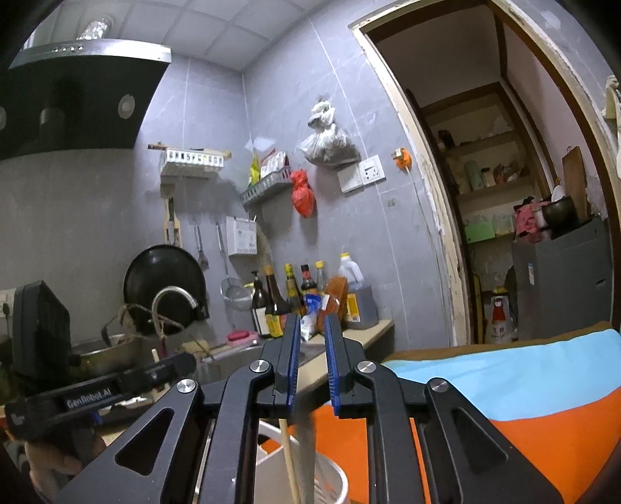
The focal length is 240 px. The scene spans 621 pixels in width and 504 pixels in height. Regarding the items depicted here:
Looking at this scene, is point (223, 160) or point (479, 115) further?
point (479, 115)

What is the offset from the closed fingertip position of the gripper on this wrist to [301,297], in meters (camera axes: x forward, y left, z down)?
(0.789, 0.026, 0.113)

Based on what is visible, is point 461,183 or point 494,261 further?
point 461,183

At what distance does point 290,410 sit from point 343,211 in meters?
0.820

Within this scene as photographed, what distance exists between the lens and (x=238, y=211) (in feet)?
3.391

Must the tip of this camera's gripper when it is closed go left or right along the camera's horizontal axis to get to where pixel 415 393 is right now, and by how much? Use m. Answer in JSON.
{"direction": "right", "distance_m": 0.033}

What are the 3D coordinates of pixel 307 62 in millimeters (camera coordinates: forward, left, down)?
(851, 5, -939)

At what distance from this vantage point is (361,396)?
0.066 metres

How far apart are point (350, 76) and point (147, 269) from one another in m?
1.028

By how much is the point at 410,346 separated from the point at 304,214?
609mm

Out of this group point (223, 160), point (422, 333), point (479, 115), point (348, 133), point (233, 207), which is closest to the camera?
point (422, 333)

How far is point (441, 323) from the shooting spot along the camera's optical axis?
0.650 metres

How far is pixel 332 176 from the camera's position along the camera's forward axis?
2.806 ft

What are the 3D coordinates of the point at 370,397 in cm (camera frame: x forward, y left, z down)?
(6.5, -2.0, 4.4)

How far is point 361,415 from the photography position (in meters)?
0.064

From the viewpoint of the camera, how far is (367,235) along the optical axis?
2.599 feet

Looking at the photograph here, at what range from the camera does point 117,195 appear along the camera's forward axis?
2.077 feet

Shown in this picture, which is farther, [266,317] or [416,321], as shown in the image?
[266,317]

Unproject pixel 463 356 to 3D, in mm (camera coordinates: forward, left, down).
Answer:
(323, -266, 166)

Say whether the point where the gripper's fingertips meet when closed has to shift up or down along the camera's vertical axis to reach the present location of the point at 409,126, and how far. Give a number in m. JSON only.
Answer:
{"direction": "up", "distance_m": 0.472}

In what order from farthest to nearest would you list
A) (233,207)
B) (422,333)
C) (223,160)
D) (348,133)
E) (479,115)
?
(479,115), (233,207), (223,160), (348,133), (422,333)

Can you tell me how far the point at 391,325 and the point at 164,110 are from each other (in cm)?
130.9

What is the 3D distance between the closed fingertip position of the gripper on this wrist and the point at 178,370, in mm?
116

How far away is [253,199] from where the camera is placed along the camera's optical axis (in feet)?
3.334

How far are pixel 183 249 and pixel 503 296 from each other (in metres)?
1.915

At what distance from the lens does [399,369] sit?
37.1 centimetres

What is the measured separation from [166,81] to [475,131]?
2205 mm
